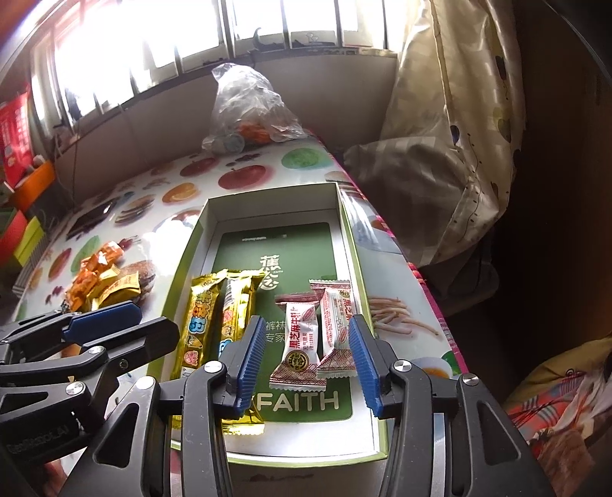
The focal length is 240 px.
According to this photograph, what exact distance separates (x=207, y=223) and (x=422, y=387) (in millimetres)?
244

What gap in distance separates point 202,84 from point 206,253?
1.624 feet

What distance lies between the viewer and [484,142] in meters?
0.34

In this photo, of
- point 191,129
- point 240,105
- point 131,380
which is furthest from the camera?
point 191,129

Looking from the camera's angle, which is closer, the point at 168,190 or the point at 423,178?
the point at 168,190

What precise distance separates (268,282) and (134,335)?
129mm

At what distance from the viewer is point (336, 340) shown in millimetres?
138

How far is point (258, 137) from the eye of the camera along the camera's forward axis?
440 millimetres

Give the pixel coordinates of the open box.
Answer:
(346, 237)

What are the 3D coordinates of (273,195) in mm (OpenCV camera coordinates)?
(-35, -70, 249)

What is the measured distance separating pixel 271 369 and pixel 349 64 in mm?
675

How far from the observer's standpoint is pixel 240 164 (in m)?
0.41

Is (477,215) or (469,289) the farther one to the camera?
(469,289)

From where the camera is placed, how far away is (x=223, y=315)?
0.16 metres

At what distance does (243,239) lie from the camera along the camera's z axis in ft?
0.80

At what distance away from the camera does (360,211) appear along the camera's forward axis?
0.862 ft

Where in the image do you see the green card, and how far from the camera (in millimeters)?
(267,260), 220 millimeters

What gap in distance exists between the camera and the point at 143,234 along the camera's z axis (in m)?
0.29

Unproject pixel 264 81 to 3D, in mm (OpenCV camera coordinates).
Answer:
(-77, -337, 346)
